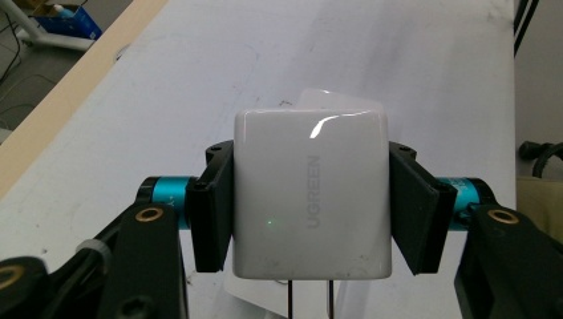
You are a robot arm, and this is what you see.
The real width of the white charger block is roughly 51 millimeters.
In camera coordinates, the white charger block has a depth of 94 millimeters.
